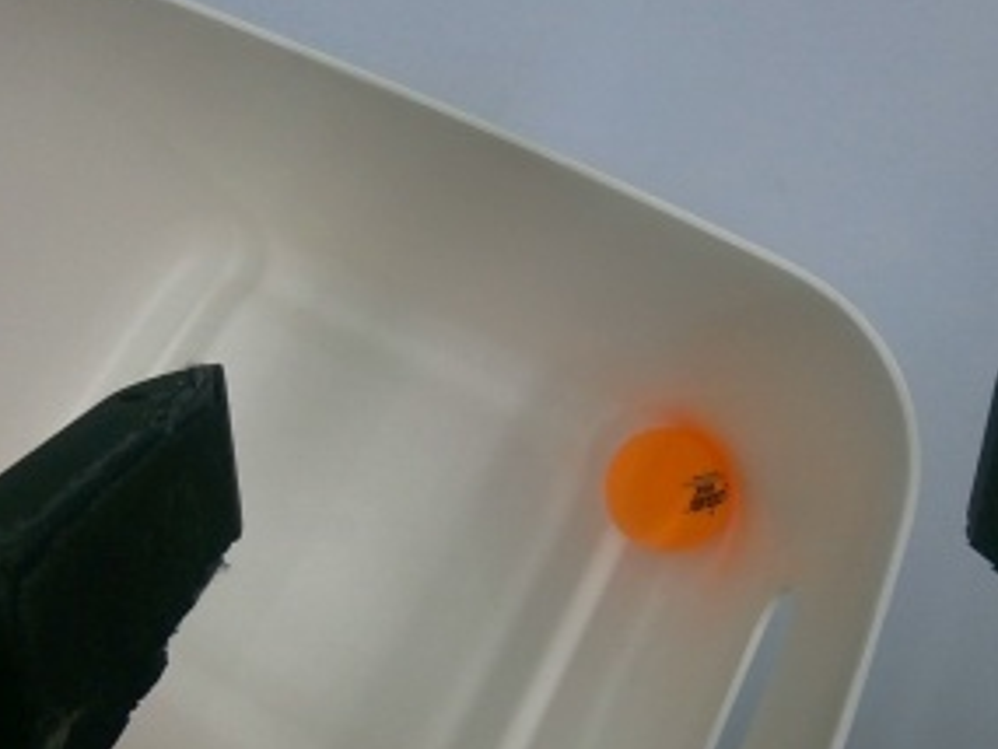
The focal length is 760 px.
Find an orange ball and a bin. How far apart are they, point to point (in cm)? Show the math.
Orange ball: pixel (674, 488), depth ≈ 26.2 cm
Bin: pixel (372, 204), depth ≈ 21.9 cm
Offset in the image plane ≈ 13.1 cm
Depth offset = 26.2 - 21.9 = 4.3 cm
Total distance = √(offset in the image plane² + depth offset²) = √(13.1² + 4.3²) = 13.8 cm
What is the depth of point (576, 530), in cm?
27.1
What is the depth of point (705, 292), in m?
0.162
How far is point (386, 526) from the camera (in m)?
0.277
